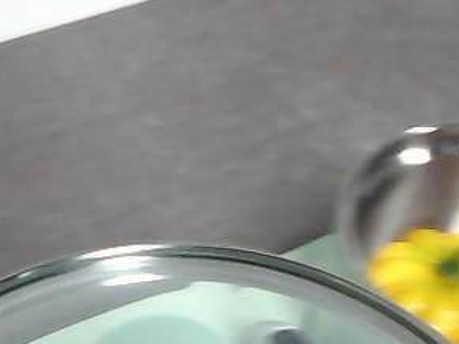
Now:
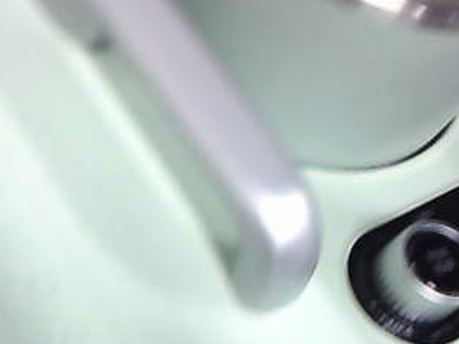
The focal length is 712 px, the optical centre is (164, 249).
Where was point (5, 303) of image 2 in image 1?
out of view
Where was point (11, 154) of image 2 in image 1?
out of view
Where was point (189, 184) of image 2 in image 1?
out of view
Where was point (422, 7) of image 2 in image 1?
out of view
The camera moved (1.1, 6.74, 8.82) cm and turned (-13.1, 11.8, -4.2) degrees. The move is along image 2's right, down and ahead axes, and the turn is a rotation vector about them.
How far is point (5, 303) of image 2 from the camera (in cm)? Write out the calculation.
Same point in image 1: out of view, so can't triangulate
Estimated depth ≈ 20.0 cm
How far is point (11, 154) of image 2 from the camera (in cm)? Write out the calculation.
Same point in image 1: out of view, so can't triangulate
Estimated depth ≈ 22.2 cm
